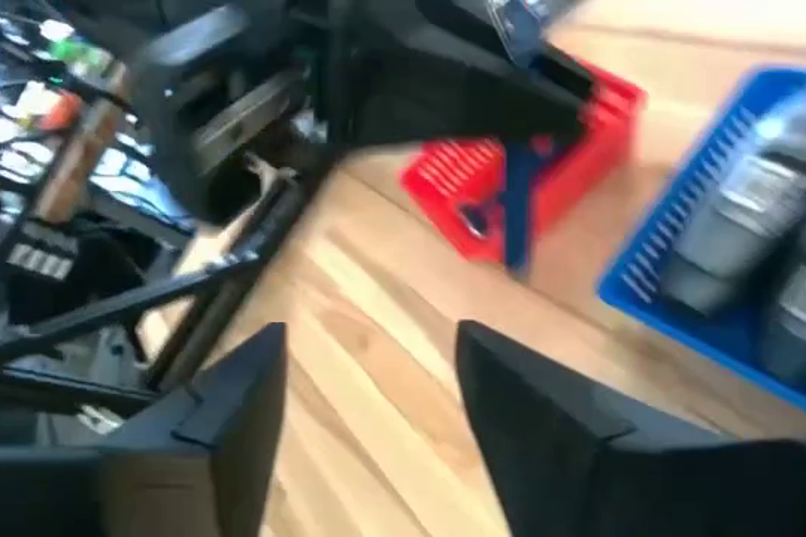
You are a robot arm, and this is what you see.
* **the blue basket at <720, 336> along-axis offset from the gripper tips (inches):** 5
* **remaining TCP advance to the red basket at <454, 172> (inches):** 13
* **the blue basket at <720, 336> left/right of gripper:** right
* **the red basket at <454, 172> left-right relation to gripper:** right
